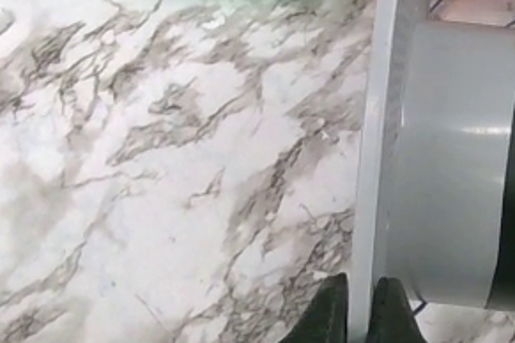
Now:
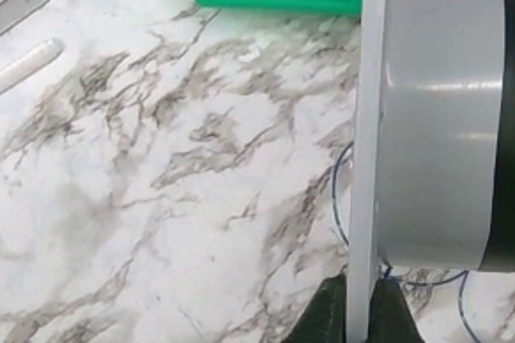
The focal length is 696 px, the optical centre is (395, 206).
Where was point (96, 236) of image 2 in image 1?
[46, 217]
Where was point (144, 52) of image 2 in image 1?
[101, 21]
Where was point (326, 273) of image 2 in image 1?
[297, 253]
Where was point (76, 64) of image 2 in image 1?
[28, 36]
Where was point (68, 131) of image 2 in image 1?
[17, 107]
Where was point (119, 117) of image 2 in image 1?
[73, 91]
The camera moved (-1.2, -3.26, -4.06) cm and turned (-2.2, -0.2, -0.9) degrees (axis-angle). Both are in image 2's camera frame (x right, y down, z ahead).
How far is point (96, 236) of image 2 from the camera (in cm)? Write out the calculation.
Same point in image 1: (46, 217)
Lens distortion: small
Corrected for the turn = (46, 217) rotated by (2.2, 0.2, 0.9) degrees = (49, 185)
Shift in y = 185 - 236 = -51 px
Pixels from centre = 185 - 206 = -21 px
Depth = (focal length × move down - pixels from centre × move ahead) / shift = (696 × (-3.26) - (-21) × (-4.06)) / (-51) = (-2268.96 - 85.26) / (-51) = -2354.22 / (-51) = 46.2 cm
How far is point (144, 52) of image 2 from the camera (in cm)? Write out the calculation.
Same point in image 1: (101, 21)
Lens distortion: small
Corrected for the turn = (101, 21) rotated by (2.2, 0.2, 0.9) degrees = (104, -12)
Shift in y = -12 - 52 = -64 px
Pixels from centre = -12 - 206 = -218 px
Depth = (focal length × move down - pixels from centre × move ahead) / shift = (696 × (-3.26) - (-218) × (-4.06)) / (-64) = (-2268.96 - 885.08) / (-64) = -3154.04 / (-64) = 49.3 cm
